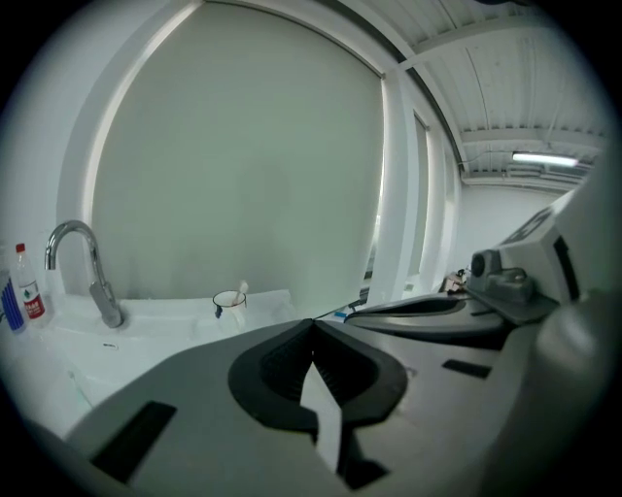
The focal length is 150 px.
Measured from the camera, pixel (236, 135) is 18.3in away.
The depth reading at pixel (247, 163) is 20.4in.
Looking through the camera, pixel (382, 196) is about 40.6in away.
